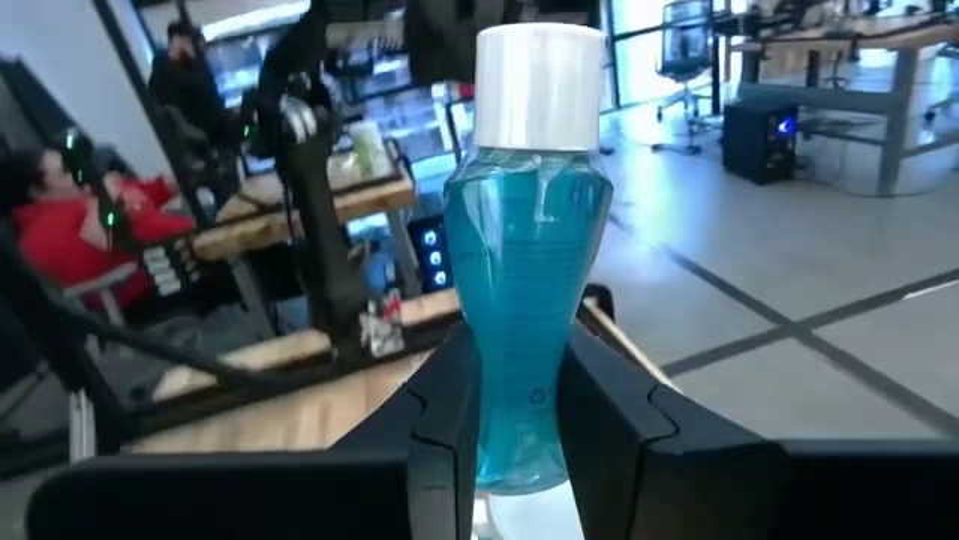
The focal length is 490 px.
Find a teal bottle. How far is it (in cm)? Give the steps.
Position in the image: (528, 195)
Opposite edges: (450, 259), (594, 259)
Size in the image = 594 - 450 = 144 px
True size ≈ 2.7 cm
Distance from the camera = focal length · true size / size in the image = 490 · 2.7 / 144 = 9.2 cm
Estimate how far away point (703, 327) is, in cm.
199.7
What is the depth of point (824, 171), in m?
2.98
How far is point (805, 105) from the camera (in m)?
2.92
